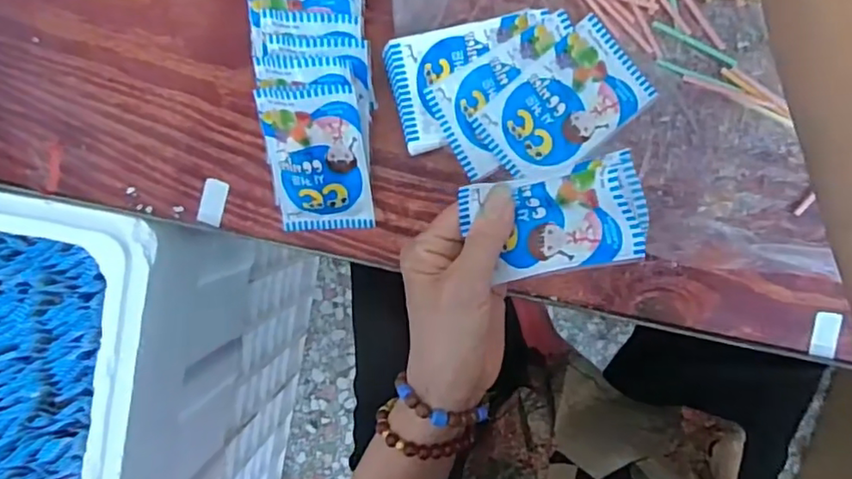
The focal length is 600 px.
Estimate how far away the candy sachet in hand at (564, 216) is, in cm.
31.5
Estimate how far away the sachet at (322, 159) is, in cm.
40.1
